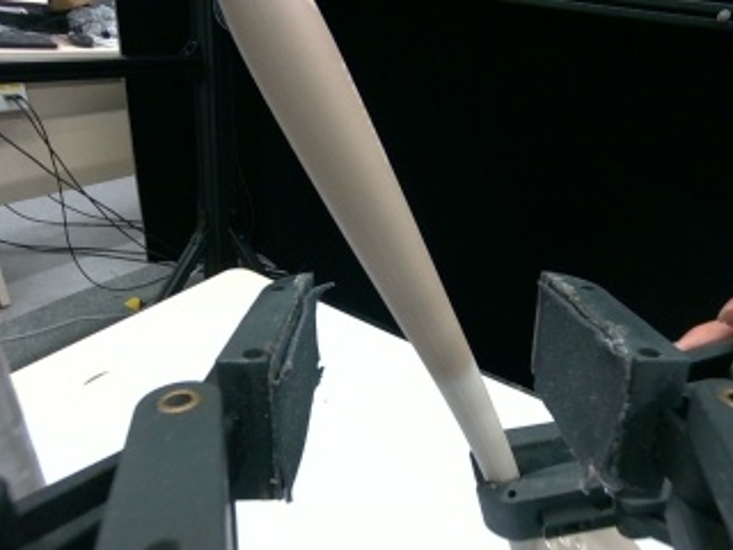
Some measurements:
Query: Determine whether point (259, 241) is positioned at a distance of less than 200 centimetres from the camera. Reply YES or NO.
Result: YES
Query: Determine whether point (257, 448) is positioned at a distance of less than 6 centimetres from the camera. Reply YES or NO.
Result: NO
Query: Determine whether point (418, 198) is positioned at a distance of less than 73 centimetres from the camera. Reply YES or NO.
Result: NO
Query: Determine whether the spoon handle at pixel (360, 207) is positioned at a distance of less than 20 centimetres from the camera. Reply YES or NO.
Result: YES
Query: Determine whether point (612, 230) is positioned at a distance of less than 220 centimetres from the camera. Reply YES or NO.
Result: YES
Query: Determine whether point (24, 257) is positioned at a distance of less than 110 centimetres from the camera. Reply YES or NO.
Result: NO
